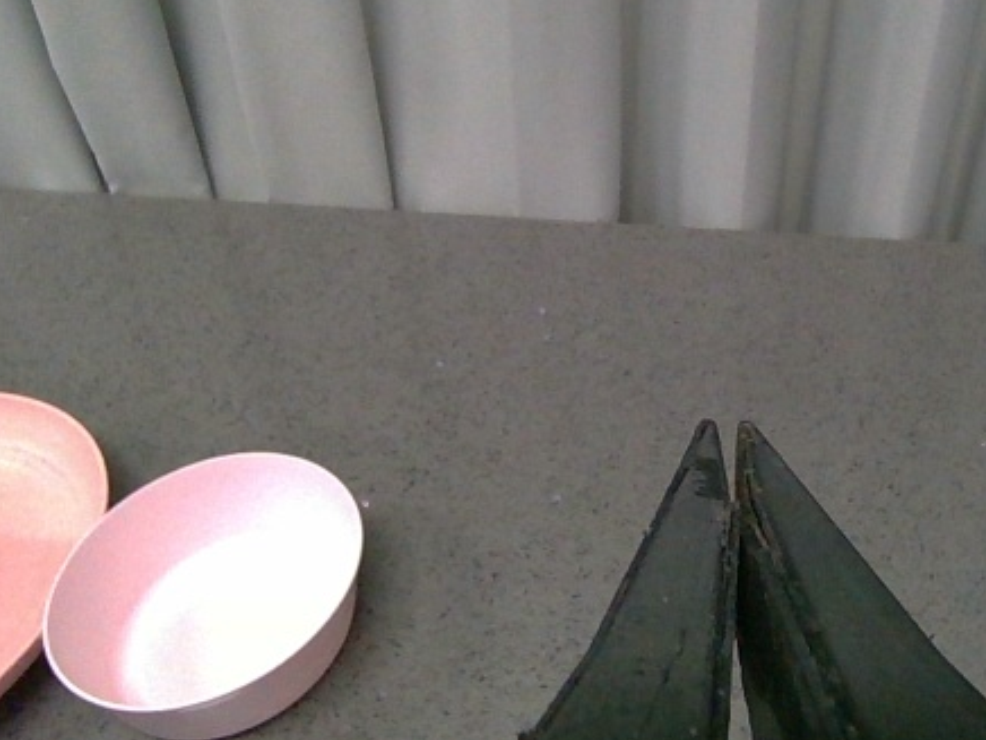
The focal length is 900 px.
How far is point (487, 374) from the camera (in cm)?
52.2
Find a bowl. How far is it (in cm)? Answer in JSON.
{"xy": [200, 609], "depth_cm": 38.4}
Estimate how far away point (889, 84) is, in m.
0.621
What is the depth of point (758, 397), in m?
0.507
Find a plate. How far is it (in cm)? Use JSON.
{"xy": [3, 469], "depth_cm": 44.8}
